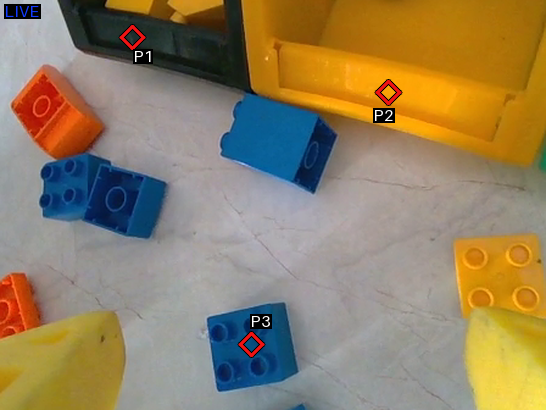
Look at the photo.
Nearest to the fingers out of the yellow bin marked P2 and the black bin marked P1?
yellow bin
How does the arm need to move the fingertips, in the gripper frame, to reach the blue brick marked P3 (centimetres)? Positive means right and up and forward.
-1.6, -9.1, 8.0
